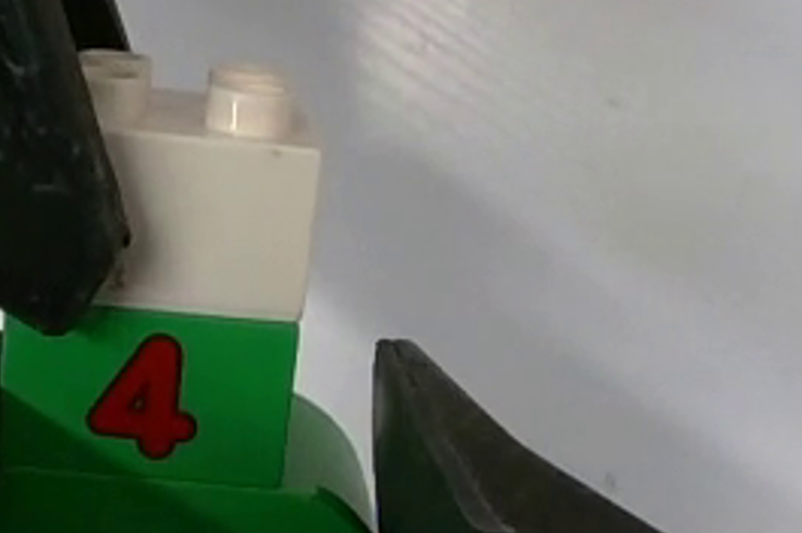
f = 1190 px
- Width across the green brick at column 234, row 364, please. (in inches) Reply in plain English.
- The real width of the green brick at column 234, row 364 is roughly 0.7 inches.
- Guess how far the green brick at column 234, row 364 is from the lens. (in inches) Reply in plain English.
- The camera is separated from the green brick at column 234, row 364 by 4.9 inches.
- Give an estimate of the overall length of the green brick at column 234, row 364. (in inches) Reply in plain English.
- The maximum extent of the green brick at column 234, row 364 is roughly 1.2 inches.
